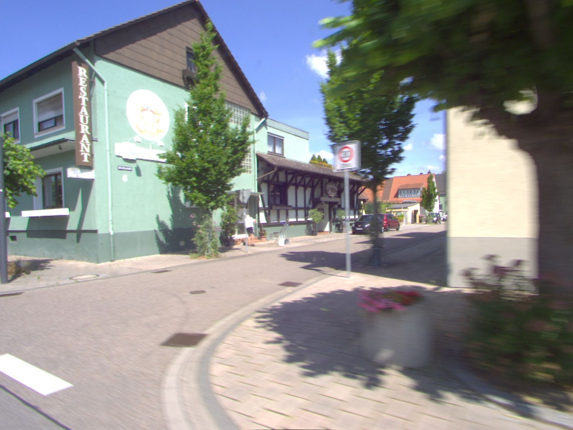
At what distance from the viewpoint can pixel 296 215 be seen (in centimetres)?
2473

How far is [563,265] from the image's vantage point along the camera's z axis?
9.69 feet

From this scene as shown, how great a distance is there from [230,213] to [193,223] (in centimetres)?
199

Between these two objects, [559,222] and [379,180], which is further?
[379,180]

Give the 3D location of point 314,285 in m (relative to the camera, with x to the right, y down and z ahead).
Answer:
(0.65, 1.56, 8.02)

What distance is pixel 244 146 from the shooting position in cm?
1390

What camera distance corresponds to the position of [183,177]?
13.4 meters

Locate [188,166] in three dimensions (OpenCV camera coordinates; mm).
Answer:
(-3698, -1768, 13348)

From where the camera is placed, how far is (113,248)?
1329cm

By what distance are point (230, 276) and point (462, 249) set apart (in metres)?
5.68

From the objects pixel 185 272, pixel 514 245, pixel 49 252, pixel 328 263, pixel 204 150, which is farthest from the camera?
pixel 49 252

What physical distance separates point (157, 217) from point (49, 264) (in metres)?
4.20

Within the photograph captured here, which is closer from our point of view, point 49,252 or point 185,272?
point 185,272

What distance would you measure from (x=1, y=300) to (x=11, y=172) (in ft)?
14.2

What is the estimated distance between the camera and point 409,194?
205ft

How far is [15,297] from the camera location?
7732mm

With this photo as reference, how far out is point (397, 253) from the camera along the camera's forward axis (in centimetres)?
1367

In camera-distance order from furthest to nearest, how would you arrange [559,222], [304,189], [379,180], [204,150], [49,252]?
1. [304,189]
2. [49,252]
3. [204,150]
4. [379,180]
5. [559,222]

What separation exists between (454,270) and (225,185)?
9640mm

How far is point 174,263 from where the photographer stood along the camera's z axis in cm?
1268

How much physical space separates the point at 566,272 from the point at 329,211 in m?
26.1

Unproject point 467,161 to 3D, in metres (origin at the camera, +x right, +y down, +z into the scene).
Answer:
(3.29, -0.93, 6.36)
